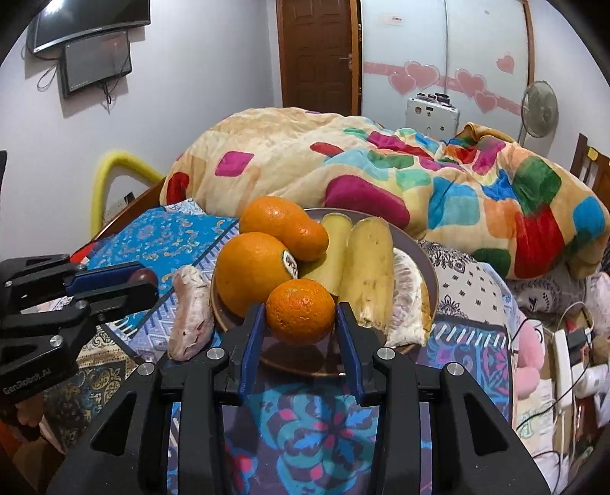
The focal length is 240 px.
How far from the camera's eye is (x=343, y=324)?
0.321 ft

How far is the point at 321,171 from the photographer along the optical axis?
414mm

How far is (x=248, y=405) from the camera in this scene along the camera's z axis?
128 mm

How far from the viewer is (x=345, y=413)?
12.3 cm

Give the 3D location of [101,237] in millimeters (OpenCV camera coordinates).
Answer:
(-527, -41, 467)

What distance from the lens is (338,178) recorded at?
39.1 centimetres

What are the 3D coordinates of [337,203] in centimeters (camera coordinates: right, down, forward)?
(6.6, -8.2, 38.5)

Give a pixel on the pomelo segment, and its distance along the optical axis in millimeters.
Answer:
(190,316), 155 millimeters

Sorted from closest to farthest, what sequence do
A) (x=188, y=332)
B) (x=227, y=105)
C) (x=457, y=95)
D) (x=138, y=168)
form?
(x=188, y=332) < (x=138, y=168) < (x=457, y=95) < (x=227, y=105)

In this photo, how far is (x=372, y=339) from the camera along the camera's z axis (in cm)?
8.6

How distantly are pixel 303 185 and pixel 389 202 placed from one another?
0.158 metres

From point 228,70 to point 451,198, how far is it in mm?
2006

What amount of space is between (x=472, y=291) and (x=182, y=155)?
2.530 feet

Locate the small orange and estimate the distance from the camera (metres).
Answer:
[300,311], 0.109 metres

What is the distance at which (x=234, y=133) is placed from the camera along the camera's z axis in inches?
23.95

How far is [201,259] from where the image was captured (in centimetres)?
24.7

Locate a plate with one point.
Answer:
(301,362)

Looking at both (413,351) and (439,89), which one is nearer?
(413,351)

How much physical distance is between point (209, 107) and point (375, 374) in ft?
6.400

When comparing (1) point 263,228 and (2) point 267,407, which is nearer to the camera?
(2) point 267,407
